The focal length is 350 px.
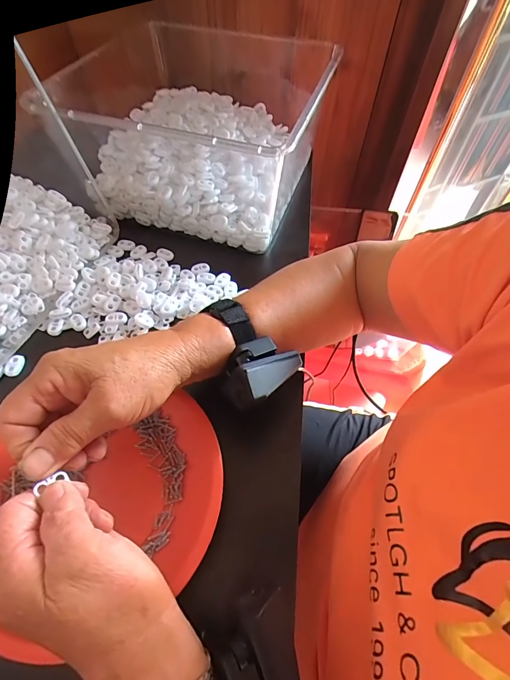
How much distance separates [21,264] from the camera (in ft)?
1.251

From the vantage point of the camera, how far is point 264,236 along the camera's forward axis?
420mm

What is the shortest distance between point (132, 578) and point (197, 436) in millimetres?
132

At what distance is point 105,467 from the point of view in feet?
0.952

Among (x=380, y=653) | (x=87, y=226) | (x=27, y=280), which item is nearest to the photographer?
(x=380, y=653)

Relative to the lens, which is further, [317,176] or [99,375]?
[317,176]

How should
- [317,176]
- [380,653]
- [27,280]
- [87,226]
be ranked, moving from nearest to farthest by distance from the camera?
[380,653], [27,280], [87,226], [317,176]

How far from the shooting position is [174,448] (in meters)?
0.300

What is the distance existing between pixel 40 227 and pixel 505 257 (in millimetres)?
442

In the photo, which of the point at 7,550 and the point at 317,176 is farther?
the point at 317,176

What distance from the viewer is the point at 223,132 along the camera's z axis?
0.456m

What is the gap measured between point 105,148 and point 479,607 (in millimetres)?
567

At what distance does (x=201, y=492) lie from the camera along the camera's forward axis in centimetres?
27.4

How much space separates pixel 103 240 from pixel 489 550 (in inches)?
17.84

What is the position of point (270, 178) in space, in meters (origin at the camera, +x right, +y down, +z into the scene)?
(0.019, -0.204, 0.438)

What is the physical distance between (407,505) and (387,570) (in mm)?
39

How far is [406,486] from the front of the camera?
21.2 cm

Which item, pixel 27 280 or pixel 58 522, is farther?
pixel 27 280

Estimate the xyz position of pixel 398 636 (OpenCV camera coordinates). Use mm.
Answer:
(76, 156, 182)

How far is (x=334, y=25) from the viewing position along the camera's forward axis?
1.794ft

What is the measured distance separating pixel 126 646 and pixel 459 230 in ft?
1.017

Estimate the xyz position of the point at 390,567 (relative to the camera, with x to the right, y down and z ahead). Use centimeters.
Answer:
(7.9, 13.3, 20.2)

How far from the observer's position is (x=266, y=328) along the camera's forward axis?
28.6 centimetres
